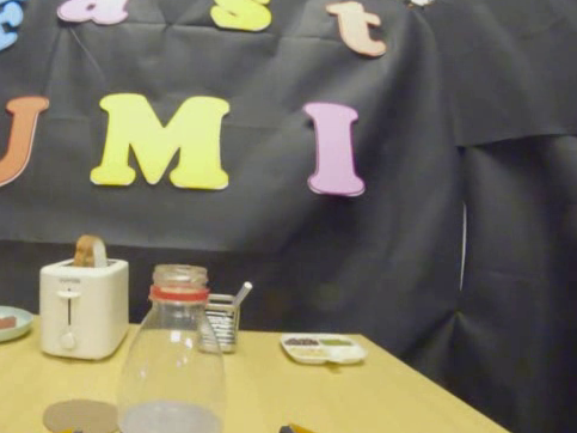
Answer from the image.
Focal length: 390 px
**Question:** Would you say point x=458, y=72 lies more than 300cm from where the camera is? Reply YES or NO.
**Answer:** NO.

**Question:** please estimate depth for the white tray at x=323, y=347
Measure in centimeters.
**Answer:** About 71.8cm.

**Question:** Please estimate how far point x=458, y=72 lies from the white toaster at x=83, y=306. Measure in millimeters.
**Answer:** About 1348mm.

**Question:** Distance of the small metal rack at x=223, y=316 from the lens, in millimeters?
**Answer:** About 705mm.

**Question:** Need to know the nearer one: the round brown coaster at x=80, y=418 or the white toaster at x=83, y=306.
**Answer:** The round brown coaster.

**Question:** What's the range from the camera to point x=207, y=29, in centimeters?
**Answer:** About 108.9cm.

